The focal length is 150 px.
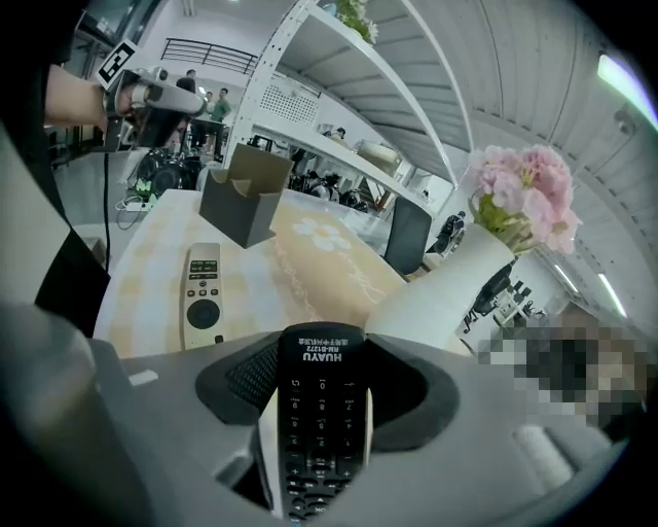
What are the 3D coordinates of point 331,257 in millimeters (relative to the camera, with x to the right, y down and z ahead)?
(15, -1, 372)

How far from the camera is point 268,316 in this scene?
190 mm

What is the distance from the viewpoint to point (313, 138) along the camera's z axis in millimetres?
473

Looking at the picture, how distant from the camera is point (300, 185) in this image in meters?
1.877

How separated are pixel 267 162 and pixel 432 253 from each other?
6.208ft

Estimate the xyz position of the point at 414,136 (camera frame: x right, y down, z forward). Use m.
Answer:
(0.650, -0.887, 0.872)

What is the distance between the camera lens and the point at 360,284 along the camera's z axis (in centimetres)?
33.1

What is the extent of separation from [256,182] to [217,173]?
0.322 ft

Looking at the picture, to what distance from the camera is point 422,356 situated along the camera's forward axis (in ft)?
0.214

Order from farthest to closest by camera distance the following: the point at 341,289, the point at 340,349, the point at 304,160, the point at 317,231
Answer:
the point at 304,160 → the point at 317,231 → the point at 341,289 → the point at 340,349

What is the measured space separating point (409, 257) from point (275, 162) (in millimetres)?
979

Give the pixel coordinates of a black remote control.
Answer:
[318,433]

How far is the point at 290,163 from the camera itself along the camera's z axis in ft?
0.820

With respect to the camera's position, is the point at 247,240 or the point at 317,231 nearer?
the point at 247,240

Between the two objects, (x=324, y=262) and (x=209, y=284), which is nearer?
(x=209, y=284)

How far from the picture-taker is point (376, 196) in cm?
503.8

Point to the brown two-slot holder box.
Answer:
(245,195)

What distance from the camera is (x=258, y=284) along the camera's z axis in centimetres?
22.4

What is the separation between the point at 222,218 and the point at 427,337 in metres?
0.373
